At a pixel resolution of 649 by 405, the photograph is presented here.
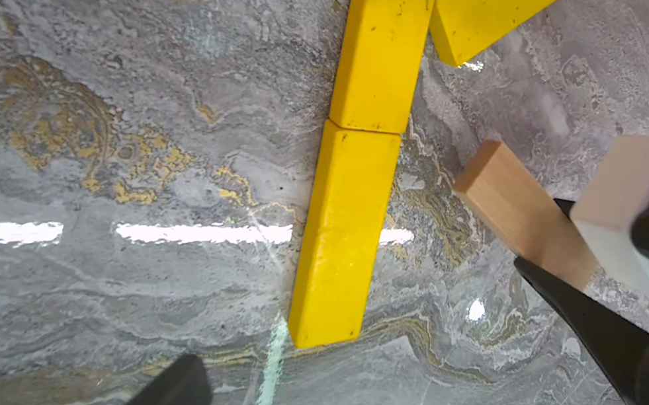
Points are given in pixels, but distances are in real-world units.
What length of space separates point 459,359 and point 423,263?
0.076 metres

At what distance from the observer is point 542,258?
0.208 m

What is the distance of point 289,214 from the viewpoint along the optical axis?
7.77 inches

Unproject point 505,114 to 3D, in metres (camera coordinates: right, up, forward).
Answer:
(0.094, 0.042, 0.215)

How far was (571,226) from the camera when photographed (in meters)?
0.206

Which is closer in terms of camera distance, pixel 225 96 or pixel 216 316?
pixel 225 96

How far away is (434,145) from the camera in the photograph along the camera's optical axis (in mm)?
208

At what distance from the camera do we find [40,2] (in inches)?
5.58

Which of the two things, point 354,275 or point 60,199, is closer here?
point 60,199

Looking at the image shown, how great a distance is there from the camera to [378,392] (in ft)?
0.846

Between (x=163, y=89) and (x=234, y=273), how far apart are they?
0.075 metres

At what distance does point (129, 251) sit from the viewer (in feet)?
0.597

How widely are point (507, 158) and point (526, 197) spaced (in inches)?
0.82

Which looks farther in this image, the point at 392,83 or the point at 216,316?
the point at 216,316

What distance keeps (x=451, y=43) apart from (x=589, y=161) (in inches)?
5.62

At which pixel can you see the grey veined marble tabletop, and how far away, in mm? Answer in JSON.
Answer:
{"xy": [0, 88], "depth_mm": 149}

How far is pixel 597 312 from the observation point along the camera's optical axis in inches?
6.54

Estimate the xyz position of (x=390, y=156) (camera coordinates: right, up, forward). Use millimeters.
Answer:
(28, 18, 185)
